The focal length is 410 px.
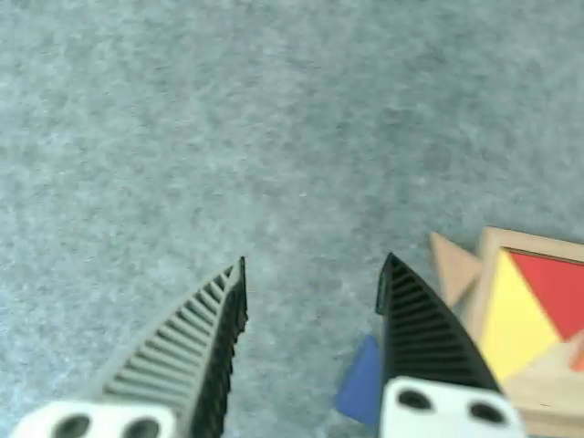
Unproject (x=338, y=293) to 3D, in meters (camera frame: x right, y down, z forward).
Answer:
(0.031, 0.044, 0.230)

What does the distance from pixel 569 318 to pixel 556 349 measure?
21mm

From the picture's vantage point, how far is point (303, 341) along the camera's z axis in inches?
9.15

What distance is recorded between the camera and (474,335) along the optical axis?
0.774ft

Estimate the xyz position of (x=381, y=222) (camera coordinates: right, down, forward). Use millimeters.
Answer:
(54, 4, 227)

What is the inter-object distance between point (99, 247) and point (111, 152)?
50 millimetres

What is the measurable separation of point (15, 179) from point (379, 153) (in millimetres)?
188

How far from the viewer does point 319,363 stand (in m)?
0.235

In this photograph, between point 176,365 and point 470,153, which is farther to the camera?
point 470,153

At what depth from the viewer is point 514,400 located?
250mm

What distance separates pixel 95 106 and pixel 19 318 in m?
0.119

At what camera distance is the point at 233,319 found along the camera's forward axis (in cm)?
10.6

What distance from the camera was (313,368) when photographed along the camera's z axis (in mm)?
235

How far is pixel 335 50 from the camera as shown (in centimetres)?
21.3

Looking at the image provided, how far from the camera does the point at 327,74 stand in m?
0.214

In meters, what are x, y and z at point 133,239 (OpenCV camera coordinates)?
(-0.078, 0.013, 0.219)

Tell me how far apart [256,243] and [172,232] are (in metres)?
0.045

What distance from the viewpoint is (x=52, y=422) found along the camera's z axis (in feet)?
0.225

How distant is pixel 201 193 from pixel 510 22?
18.1cm
